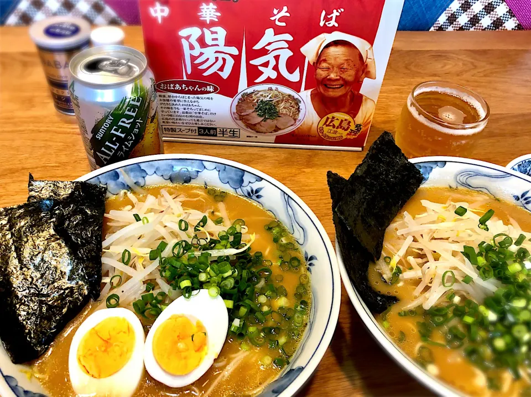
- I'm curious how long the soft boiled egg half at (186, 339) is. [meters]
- 0.064m
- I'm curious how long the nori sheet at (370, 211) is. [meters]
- 0.117m
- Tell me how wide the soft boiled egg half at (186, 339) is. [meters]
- 0.043m
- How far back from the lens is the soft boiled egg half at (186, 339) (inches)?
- 13.5in
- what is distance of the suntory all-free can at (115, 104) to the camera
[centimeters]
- 39.7cm
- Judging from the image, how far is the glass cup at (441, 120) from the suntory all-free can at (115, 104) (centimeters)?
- 25.5cm
